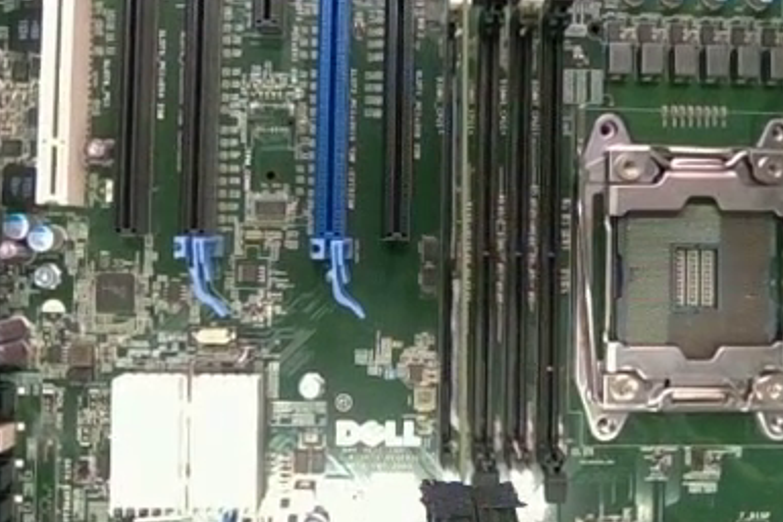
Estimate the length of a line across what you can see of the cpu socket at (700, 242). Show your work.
Actual size: about 8.4 cm
Opposite edges: (700, 147), (700, 412)
Apparent size = 412 - 147 = 265 px
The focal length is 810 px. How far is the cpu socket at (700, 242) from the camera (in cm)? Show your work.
Distance from the camera = focal length * actual size / apparent size = 810 * 8.4 / 265 = 25.7 cm
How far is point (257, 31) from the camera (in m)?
0.26
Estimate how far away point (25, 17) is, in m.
0.25
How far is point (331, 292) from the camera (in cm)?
25.4
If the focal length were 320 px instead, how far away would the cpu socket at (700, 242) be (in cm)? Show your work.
Distance from the camera = focal length * actual size / apparent size = 320 * 8.4 / 265 = 10.1 cm
